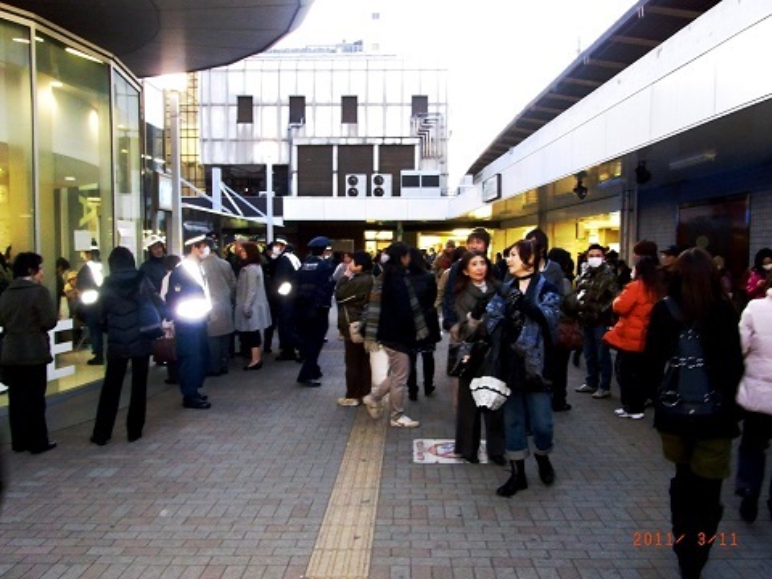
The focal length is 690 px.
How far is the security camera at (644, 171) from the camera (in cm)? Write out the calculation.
Edges: (643, 160), (643, 184)
Actual span ≈ 36.2 cm
Span in pixels = 184 − 160 = 24 px
Distance = focal length × actual span / span in pixels = 690 × 36.2 / 24 = 1040.8 cm
